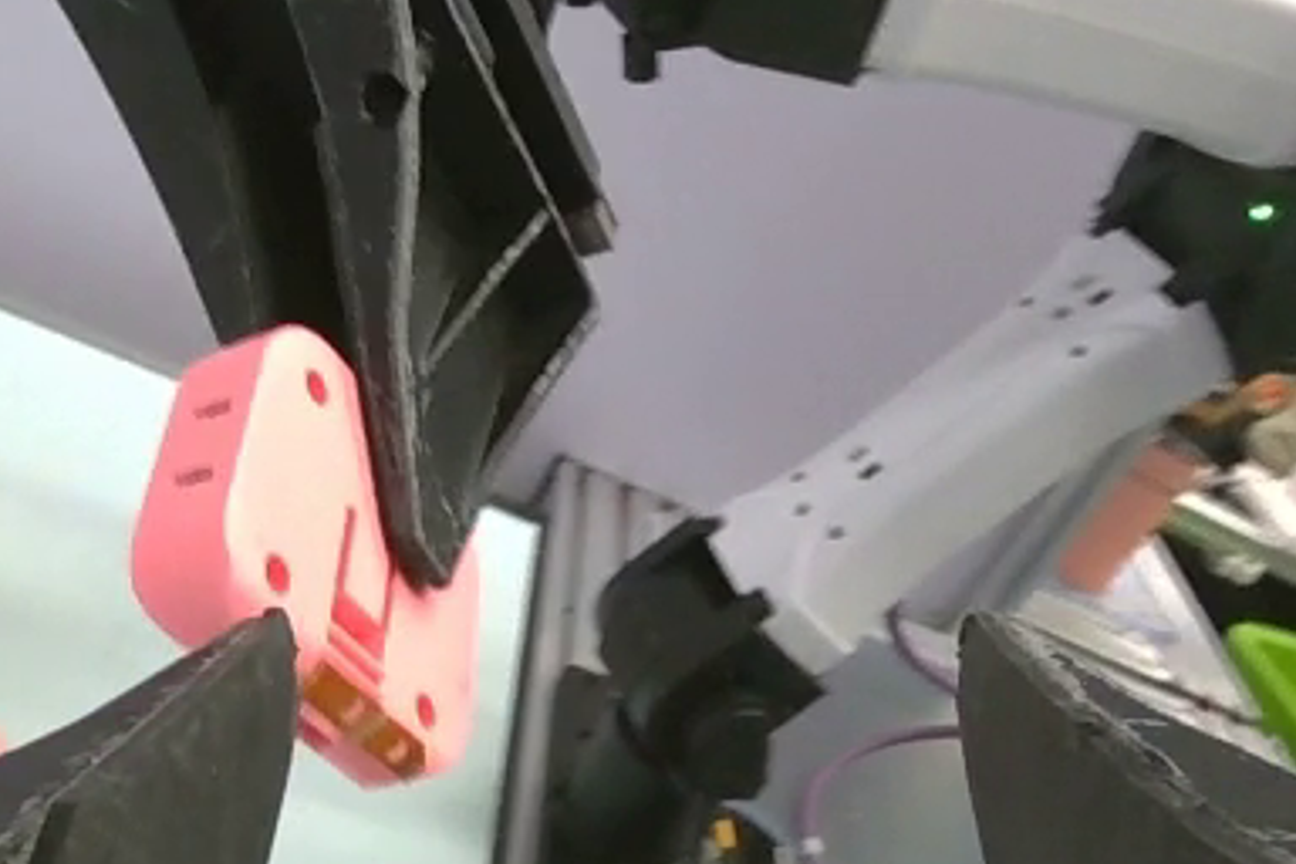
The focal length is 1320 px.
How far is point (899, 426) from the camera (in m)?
0.497
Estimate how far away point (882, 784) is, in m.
0.716
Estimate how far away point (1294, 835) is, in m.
0.084
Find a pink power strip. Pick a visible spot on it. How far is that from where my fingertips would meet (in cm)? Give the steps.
Where the fingertips would meet: pixel (623, 650), depth ≈ 14.9 cm
Pink power strip: pixel (264, 514), depth ≈ 18.2 cm
Forward = object depth − fingertip depth = 18.2 − 14.9 = 3.3 cm
Right of the fingertips ≈ -5.0 cm
Down from the fingertips ≈ -1.5 cm
Distance = √(forward² + right² + down²) = √(3.3² + (-5.0)² + (-1.5)²) = 6.2 cm
